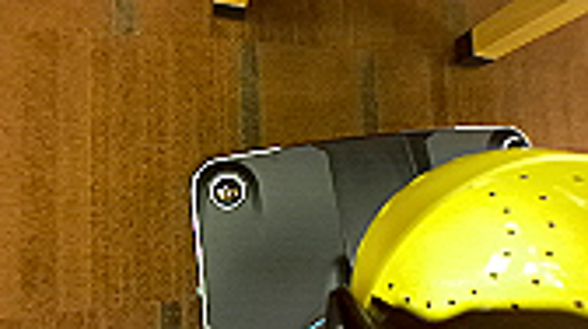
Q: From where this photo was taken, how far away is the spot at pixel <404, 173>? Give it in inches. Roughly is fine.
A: Close to 23 in.
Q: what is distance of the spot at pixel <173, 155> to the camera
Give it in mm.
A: Somewhere near 746 mm.
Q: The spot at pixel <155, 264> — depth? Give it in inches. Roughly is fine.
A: About 28 in.
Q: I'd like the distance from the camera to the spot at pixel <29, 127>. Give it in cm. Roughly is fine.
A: I'd say 70 cm.
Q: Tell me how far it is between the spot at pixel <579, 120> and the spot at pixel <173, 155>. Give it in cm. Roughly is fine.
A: That's roughly 125 cm.
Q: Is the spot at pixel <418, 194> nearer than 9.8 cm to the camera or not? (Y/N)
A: N.
